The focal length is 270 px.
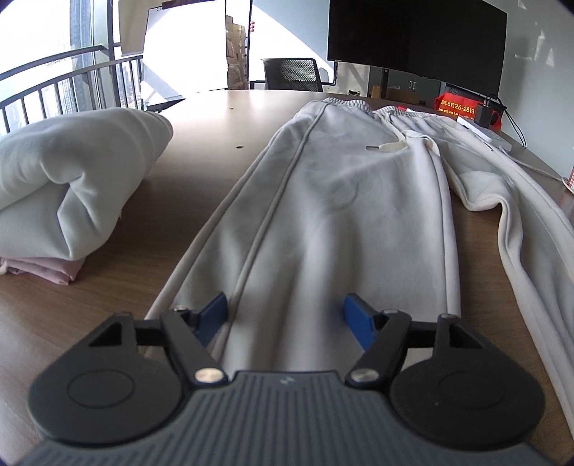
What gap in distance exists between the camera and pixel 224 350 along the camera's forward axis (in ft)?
0.423

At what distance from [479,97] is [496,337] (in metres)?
1.360

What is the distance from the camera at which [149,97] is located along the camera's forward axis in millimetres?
1465

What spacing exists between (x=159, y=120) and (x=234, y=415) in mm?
298

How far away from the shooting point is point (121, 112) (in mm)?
198

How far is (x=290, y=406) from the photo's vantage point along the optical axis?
5.2 cm

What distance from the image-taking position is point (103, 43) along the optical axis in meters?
1.143

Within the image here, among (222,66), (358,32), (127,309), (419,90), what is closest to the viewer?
(127,309)

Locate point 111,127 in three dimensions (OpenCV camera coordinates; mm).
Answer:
(-145, -88, 170)

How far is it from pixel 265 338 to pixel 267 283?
1.59 inches

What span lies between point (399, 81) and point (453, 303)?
10.138ft

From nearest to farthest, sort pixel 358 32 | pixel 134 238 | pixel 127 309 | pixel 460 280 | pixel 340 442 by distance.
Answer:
pixel 340 442, pixel 127 309, pixel 460 280, pixel 134 238, pixel 358 32

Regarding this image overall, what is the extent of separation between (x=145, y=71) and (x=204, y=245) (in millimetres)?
1899

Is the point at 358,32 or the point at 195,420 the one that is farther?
the point at 358,32

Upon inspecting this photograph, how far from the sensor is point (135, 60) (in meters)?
1.358

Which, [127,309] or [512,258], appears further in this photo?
[512,258]

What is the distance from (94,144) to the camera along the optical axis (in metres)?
0.146

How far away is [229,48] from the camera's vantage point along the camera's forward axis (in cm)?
151.6

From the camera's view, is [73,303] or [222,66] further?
[222,66]

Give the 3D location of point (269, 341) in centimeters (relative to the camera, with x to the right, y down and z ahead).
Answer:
(-1.0, 5.9, 14.0)

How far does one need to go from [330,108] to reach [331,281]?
1.448 ft

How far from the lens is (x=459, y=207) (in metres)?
0.268

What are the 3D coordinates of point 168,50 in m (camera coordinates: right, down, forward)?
(-0.827, -1.277, 1.370)
